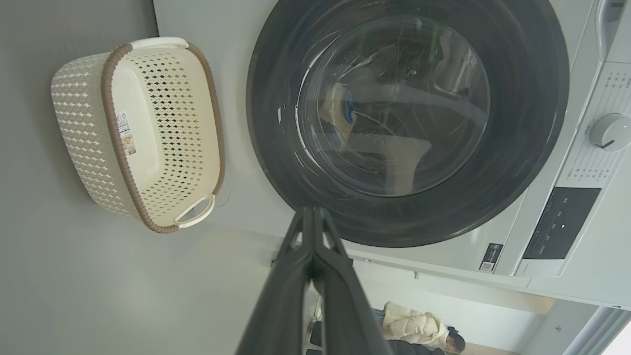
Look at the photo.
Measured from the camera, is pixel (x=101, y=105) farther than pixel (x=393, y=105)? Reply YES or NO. NO.
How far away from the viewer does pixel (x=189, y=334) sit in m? That's 0.790 m.
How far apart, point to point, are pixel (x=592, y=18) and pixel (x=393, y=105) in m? Approximately 0.287 m.
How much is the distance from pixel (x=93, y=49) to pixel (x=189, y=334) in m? I get 0.759 m.
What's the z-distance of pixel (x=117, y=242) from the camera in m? That's 0.519 m.
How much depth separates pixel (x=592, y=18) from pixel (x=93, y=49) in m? Roughly 0.081 m farther from the camera.
